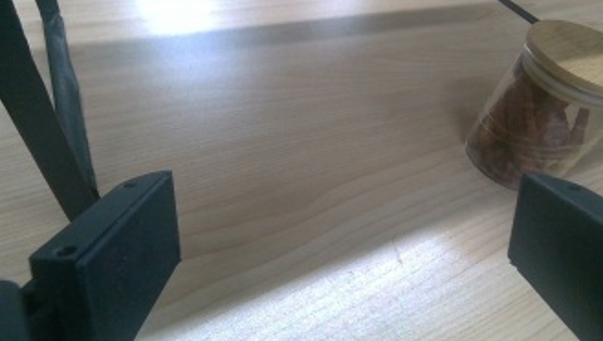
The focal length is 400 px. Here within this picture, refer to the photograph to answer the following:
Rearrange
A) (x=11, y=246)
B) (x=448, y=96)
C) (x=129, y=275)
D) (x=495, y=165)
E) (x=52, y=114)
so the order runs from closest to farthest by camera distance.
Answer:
(x=129, y=275) → (x=52, y=114) → (x=11, y=246) → (x=495, y=165) → (x=448, y=96)

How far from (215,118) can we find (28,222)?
9.8cm

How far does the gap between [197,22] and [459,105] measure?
0.189 meters

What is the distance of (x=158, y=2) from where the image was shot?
0.959 ft

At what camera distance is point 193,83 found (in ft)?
0.770

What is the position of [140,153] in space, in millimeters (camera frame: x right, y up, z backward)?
(-78, 9, -194)

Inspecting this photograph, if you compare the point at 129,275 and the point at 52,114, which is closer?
the point at 129,275

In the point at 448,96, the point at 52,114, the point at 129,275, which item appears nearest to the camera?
the point at 129,275

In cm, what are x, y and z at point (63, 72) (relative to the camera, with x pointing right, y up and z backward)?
(-13.0, 5.4, -21.7)

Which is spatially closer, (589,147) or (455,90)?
(589,147)

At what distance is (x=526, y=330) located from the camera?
0.160m

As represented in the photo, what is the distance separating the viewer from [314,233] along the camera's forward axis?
0.582ft

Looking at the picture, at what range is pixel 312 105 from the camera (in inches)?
9.32

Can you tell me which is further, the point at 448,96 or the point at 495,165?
the point at 448,96

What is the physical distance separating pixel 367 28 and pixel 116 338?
0.291 metres

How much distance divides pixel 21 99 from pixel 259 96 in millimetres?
139

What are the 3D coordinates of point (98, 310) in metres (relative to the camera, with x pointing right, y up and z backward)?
(-0.032, -0.022, -0.063)

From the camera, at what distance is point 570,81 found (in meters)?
0.164

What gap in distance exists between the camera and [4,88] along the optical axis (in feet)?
0.339

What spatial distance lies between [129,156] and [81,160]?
2.0 centimetres

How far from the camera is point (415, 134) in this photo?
0.232 m

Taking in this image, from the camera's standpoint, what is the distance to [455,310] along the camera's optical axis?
162 mm

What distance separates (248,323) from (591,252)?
0.371 feet
